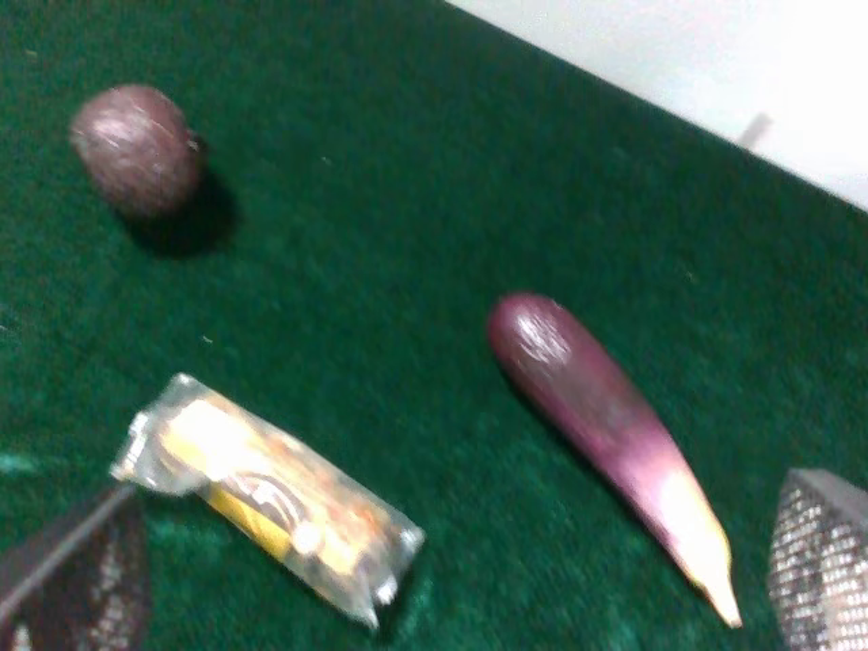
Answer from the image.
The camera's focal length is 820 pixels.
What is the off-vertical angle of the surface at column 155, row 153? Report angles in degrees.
Approximately 51°
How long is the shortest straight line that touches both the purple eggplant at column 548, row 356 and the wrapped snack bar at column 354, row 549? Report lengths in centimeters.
Approximately 7.6 centimeters
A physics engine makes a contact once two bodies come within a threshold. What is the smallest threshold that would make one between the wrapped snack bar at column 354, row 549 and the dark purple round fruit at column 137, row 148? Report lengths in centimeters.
Approximately 7.5 centimeters
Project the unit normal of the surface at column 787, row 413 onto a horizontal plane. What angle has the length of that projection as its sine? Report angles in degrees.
Approximately 0°
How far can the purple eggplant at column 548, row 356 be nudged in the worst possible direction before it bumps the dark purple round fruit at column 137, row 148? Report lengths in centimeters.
Approximately 15.4 centimeters
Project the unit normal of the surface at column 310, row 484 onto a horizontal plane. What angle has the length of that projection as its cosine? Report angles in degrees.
Approximately 65°
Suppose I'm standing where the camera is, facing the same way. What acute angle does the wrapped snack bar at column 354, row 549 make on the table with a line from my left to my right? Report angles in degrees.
Approximately 29°
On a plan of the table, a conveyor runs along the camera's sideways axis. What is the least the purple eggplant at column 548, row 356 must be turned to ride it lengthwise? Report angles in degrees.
Approximately 49°
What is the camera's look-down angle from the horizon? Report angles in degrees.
Approximately 66°
